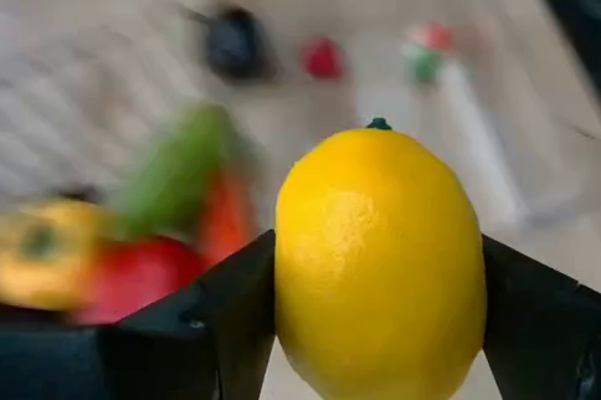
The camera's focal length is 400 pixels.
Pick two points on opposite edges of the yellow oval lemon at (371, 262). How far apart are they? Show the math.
Physical size: about 4.5 cm
Edges: (275, 262), (483, 262)
Apparent size = 483 - 275 = 208 px
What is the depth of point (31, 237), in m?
0.266
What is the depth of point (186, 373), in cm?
5.1
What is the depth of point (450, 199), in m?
0.086
